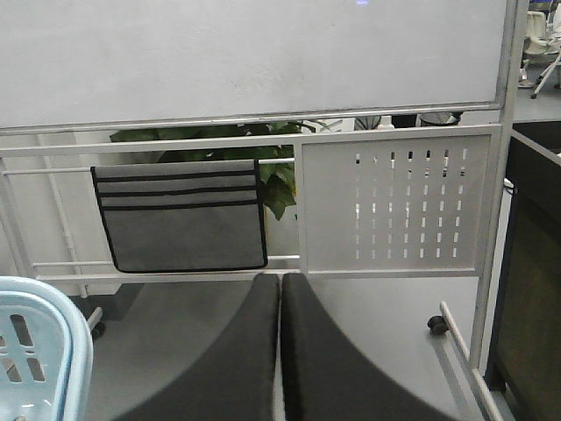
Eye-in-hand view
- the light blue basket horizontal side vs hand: Left.
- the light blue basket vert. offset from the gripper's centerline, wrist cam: Down: 4.2 in.
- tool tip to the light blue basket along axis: 4.8 in.
